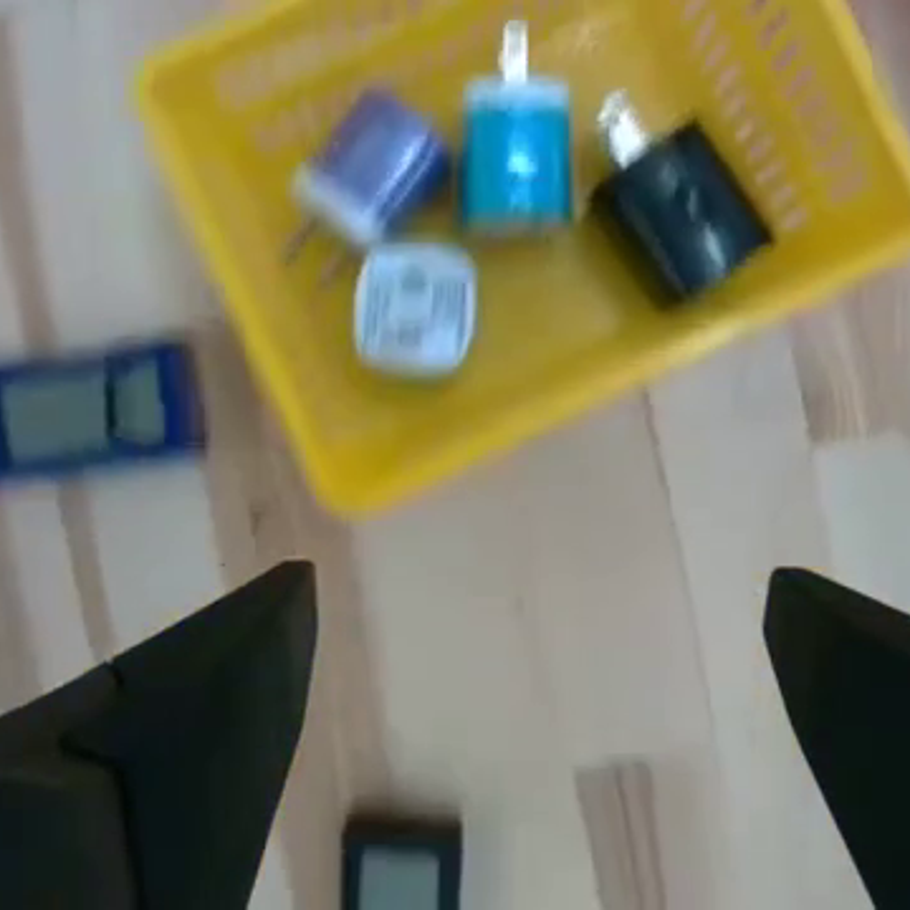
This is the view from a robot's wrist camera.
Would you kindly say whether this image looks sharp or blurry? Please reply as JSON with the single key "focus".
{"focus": "blurry"}
For my lab report, what is the width of the purple-blue block at (x=375, y=165) (mm)? Reply in plain English.
Approximately 30 millimeters.
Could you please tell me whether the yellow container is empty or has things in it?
It has things in it
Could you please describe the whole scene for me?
A yellow plastic basket on a light wooden surface holds four small plug-like items coloured purple, bright blue, black and white. A blue rectangular item with greyish panels lies to the left, and a dark item with a grey panel is partly visible at the bottom. Dark gripper fingers come in from both lower sides.
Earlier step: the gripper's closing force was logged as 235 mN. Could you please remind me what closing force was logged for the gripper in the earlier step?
The gripper's closing force was logged as 235 mN.
